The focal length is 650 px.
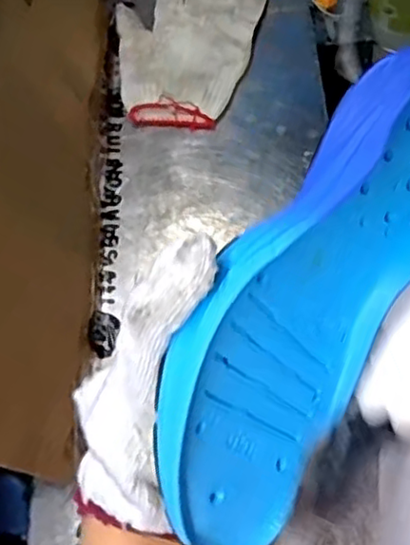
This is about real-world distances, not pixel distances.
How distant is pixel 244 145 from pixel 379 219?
28.2cm

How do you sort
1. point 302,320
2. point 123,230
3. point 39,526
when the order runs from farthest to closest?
point 123,230, point 39,526, point 302,320

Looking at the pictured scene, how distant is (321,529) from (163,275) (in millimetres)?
261

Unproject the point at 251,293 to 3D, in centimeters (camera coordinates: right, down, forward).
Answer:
(2.0, 0.9, 27.5)

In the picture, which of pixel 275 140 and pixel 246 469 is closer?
pixel 246 469

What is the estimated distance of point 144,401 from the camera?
0.900 ft

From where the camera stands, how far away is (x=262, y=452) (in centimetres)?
29.3

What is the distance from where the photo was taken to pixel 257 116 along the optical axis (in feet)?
1.88

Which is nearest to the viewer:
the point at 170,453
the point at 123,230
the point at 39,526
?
the point at 170,453

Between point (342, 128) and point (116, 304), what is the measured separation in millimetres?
288

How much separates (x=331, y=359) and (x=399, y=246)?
6.3 cm

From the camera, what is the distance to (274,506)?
0.956 ft

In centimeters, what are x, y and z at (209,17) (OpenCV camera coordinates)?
(0.4, -24.1, 60.2)

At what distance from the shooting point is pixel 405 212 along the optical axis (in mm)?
307

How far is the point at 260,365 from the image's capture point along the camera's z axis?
28.8cm

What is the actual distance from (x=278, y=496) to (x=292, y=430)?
2.8cm

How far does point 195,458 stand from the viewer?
0.27 metres

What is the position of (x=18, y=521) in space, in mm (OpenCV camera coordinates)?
(-128, 174, 509)

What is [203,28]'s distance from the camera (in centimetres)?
60.1

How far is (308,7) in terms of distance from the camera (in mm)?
620

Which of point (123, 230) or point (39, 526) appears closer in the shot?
point (39, 526)

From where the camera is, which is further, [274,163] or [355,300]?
[274,163]

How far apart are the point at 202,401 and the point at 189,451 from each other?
0.02 metres
